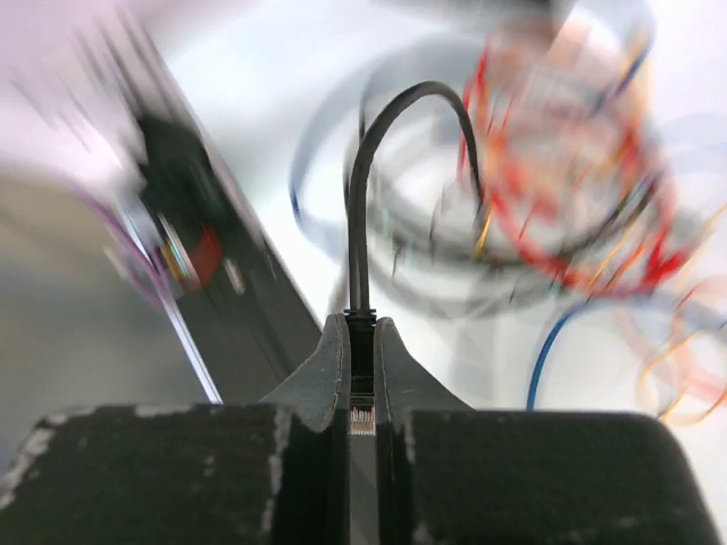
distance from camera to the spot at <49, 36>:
55.2 cm
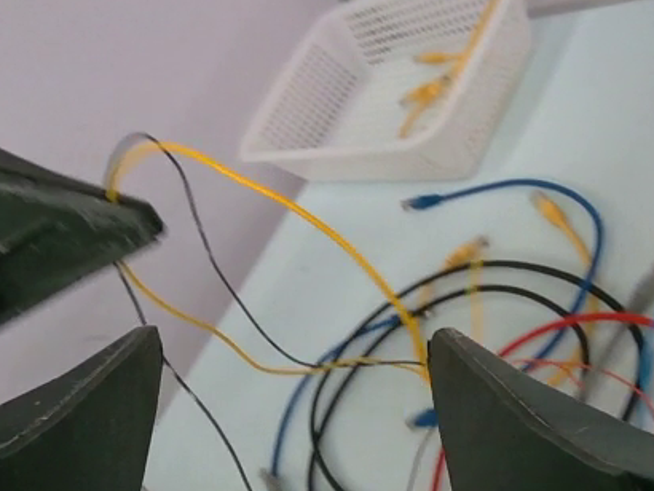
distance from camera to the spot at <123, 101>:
76.7 cm
